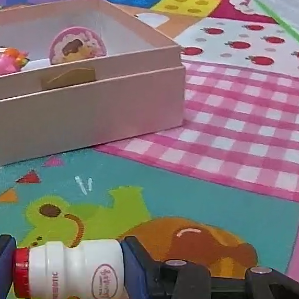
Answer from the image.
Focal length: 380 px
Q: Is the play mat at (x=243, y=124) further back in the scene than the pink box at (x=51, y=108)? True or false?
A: true
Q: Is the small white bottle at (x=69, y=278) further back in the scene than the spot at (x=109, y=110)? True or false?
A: false
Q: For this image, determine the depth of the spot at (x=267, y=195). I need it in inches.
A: roughly 9 in
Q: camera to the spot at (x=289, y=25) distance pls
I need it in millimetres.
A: roughly 572 mm
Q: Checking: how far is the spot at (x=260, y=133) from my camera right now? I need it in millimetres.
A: roughly 300 mm
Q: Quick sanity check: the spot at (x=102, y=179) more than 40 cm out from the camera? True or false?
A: false
